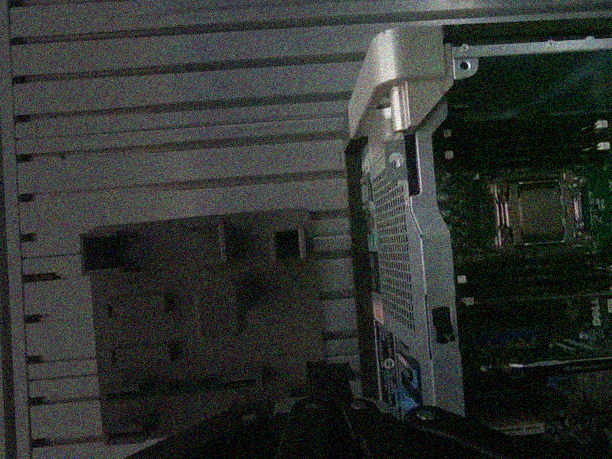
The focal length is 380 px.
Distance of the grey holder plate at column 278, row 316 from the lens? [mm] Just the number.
365
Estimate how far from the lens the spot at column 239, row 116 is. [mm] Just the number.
379
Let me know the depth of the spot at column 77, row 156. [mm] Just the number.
377
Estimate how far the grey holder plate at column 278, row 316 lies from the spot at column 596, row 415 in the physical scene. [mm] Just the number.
317
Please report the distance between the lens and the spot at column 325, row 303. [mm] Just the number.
372
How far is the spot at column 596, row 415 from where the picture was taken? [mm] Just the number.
357
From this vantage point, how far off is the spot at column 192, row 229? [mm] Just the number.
363
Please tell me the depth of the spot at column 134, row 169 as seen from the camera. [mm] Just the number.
374
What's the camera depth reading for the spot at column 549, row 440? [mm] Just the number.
347
